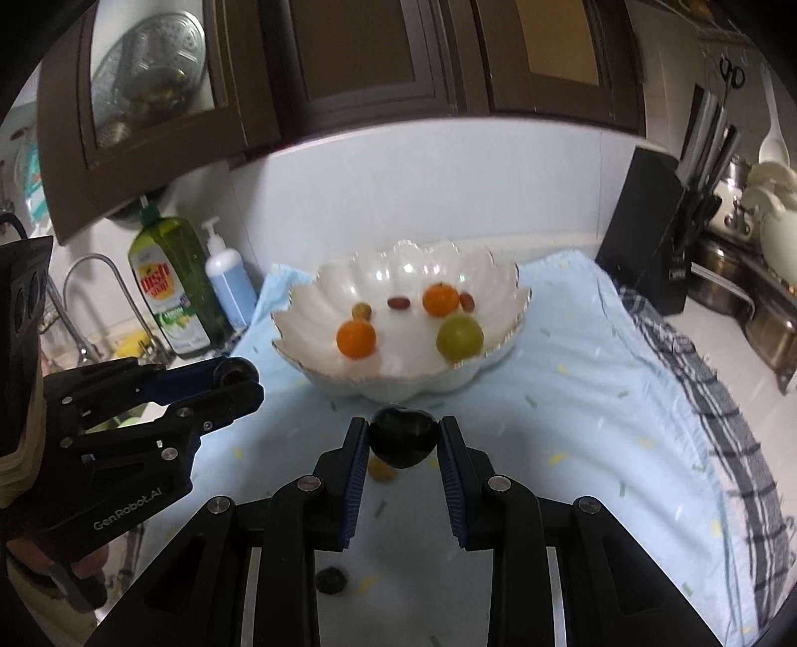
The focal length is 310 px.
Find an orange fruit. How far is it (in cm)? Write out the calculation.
Position in the image: (355, 338)
Edge pixels: (336, 339), (376, 339)
Apparent size = 376 − 336 = 40 px
Physical size ≈ 4.4 cm
Depth = focal length × physical size ÷ apparent size = 310 × 4.4 ÷ 40 = 34.1 cm
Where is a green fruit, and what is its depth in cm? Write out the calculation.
Position in the image: (461, 338)
Edge pixels: (436, 346), (481, 328)
Apparent size = √((481 − 436)² + (346 − 328)²) = 48 px
Physical size ≈ 4.8 cm
Depth = focal length × physical size ÷ apparent size = 310 × 4.8 ÷ 48 = 31.0 cm
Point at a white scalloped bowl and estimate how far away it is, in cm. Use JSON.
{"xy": [405, 367], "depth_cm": 32.3}
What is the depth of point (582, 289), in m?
0.383
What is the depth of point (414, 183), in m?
0.398
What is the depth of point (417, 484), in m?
0.222
